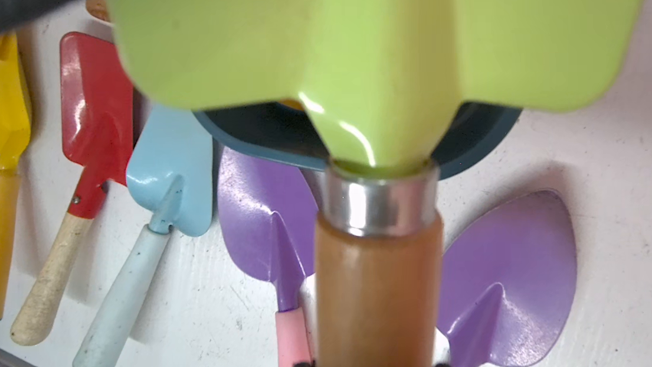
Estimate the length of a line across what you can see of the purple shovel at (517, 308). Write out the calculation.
True span ≈ 8.4 cm
Endpoints: (480, 217), (539, 360)
Apparent span = √((539 − 480)² + (360 − 217)²) = 155 px
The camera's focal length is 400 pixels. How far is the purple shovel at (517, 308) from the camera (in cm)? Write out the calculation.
Depth = focal length × true span / apparent span = 400 × 8.4 / 155 = 21.7 cm
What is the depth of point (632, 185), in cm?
20.3
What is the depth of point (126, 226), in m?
0.292
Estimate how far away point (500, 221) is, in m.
0.214
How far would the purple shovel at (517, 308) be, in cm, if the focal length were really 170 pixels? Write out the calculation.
Depth = focal length × true span / apparent span = 170 × 8.4 / 155 = 9.2 cm
